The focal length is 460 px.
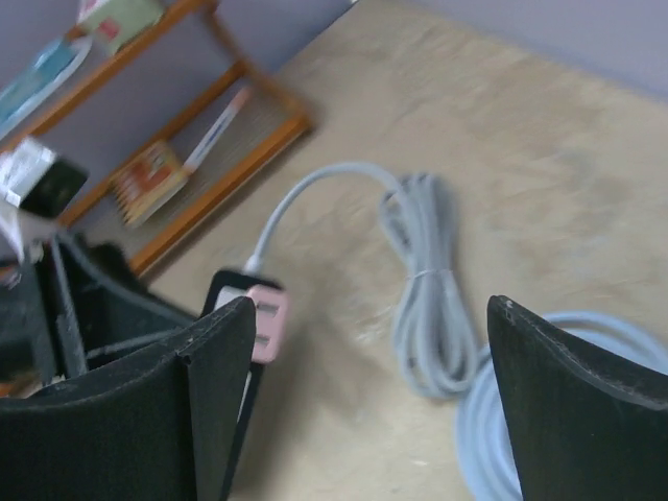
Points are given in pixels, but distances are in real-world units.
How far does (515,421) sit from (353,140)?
1.224 feet

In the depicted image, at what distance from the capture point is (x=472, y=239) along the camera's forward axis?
0.336m

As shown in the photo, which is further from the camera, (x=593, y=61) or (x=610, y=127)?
(x=593, y=61)

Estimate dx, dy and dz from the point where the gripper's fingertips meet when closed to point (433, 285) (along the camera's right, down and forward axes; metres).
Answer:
(0.056, 0.006, 0.156)

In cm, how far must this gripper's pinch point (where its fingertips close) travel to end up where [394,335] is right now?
17.1

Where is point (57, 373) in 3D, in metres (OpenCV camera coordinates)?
(-0.150, 0.067, 0.260)

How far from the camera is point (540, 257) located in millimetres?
305

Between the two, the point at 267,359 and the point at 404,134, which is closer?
the point at 267,359

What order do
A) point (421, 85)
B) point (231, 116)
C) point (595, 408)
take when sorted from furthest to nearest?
point (231, 116), point (421, 85), point (595, 408)

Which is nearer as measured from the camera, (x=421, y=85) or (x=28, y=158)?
(x=28, y=158)

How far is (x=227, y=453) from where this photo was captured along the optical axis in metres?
0.122

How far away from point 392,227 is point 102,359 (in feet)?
0.726

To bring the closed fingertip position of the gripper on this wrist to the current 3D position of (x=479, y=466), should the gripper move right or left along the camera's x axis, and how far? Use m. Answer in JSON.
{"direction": "right", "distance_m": 0.069}

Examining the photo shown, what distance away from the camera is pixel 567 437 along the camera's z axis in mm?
83

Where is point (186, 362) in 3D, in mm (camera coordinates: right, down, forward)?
(-31, 24, 97)

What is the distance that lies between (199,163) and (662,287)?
447 millimetres

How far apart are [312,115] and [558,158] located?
10.62 inches

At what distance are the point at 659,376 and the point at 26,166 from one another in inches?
13.11

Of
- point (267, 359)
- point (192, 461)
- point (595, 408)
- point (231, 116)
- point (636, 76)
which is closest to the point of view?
point (595, 408)

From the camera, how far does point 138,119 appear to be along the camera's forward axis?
23.11 inches

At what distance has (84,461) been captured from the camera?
2.57 inches

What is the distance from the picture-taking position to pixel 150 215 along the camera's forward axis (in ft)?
1.671

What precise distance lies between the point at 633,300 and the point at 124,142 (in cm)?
58.0

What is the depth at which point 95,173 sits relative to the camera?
597 mm

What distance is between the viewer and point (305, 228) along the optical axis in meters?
0.423

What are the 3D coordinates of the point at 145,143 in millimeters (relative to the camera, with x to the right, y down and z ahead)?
(-234, -134, 591)

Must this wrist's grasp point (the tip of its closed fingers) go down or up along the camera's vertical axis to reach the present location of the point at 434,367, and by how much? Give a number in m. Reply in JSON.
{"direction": "down", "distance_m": 0.059}
